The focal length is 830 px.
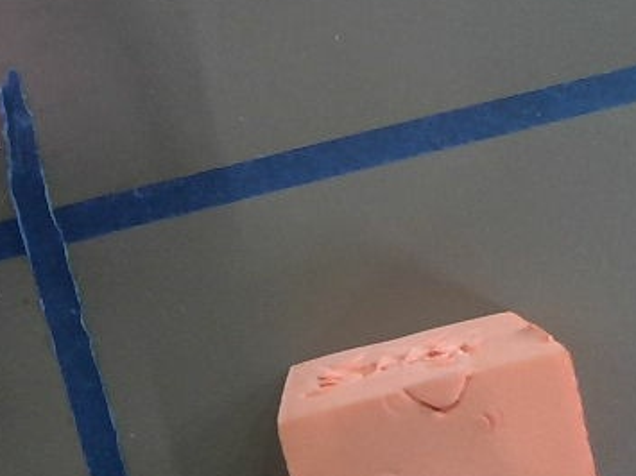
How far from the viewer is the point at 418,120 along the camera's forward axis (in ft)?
0.727

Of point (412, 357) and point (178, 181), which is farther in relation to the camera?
point (178, 181)

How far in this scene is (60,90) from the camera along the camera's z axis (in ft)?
0.729

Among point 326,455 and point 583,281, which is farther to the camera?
point 583,281

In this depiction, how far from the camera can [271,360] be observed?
0.741 feet

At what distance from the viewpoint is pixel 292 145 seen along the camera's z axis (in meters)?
0.223

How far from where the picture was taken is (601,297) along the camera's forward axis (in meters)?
0.224

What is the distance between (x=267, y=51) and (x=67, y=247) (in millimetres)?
73

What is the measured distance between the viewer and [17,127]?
0.731ft

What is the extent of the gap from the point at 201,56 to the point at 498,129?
81 millimetres

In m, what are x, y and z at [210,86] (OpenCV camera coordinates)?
(-0.028, -0.040, 0.222)

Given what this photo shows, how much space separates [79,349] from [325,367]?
0.065 m

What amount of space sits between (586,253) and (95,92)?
13.8 cm

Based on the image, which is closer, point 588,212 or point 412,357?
point 412,357

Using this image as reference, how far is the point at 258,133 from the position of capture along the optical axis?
22.2 cm

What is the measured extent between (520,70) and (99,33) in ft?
0.364

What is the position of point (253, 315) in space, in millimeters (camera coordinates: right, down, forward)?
(-17, 21, 225)

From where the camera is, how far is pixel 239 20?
0.724 ft

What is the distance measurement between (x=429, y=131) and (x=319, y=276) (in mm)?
49

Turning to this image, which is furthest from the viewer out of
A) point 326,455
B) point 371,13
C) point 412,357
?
point 371,13

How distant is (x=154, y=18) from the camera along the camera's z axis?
0.725 ft

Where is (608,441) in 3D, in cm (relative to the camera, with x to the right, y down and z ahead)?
(8.1, 5.7, 22.7)

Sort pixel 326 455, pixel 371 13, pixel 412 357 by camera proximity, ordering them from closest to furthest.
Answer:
pixel 326 455, pixel 412 357, pixel 371 13
